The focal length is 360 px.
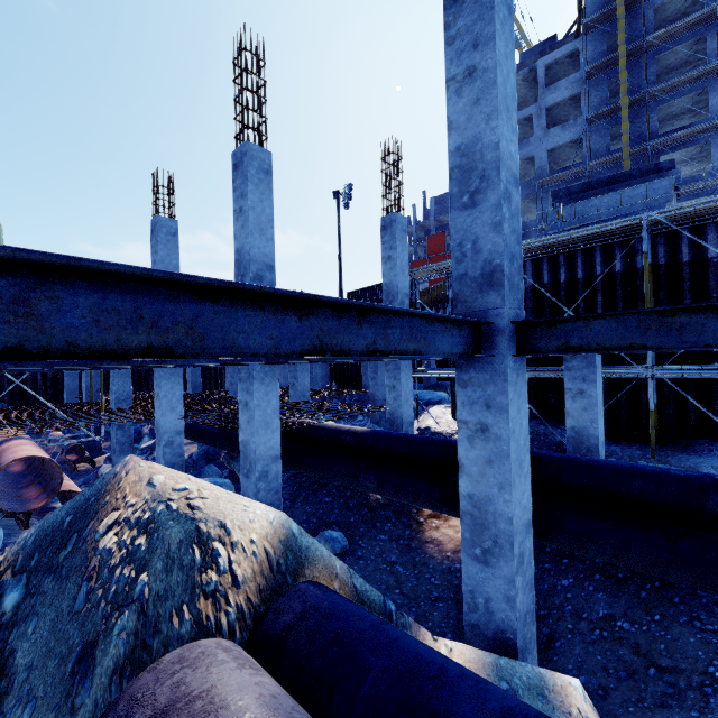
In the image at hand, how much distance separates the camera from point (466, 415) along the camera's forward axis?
4129 mm

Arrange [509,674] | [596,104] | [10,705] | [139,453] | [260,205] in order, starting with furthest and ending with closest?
1. [596,104]
2. [139,453]
3. [260,205]
4. [509,674]
5. [10,705]

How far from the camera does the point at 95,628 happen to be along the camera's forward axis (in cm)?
255

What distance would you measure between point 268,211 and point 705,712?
957 centimetres

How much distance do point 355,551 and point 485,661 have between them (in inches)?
200

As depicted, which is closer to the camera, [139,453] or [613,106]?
[139,453]

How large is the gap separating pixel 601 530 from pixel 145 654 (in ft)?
18.0

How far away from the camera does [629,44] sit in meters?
29.5

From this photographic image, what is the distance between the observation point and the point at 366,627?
2.42 meters

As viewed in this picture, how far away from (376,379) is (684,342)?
1510cm

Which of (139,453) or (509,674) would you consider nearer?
(509,674)

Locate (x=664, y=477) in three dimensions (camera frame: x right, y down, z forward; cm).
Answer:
(413, 160, 486)

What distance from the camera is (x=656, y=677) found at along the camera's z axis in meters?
4.29

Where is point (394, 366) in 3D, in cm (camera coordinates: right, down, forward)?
(109, 22, 1102)

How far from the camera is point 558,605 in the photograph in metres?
5.69

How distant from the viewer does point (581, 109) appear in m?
31.9

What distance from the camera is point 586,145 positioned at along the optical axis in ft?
99.0

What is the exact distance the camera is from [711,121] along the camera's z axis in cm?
2511

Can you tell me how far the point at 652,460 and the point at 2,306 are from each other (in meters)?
11.9

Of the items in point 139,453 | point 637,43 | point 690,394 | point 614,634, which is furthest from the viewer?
point 637,43

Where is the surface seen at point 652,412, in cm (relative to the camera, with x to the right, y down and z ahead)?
(741, 135, 906)

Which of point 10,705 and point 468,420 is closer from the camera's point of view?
point 10,705

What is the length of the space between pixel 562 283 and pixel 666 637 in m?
9.87
